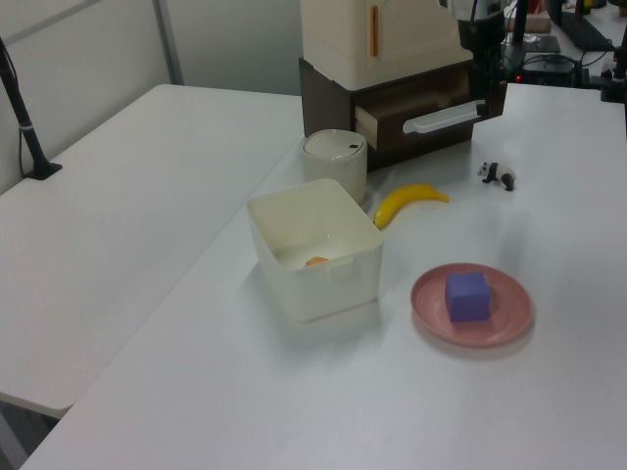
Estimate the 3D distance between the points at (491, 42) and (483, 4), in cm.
6.9
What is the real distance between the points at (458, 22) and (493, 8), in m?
0.070
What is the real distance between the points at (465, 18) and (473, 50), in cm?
5.9
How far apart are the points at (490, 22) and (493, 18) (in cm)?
1.4
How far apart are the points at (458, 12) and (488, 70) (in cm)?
11.7
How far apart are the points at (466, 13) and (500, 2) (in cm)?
5.2
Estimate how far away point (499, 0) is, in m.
0.939
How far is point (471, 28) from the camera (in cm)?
97.4
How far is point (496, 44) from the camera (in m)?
0.986
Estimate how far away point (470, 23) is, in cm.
99.3
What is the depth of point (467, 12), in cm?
95.1
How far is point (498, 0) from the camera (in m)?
0.937
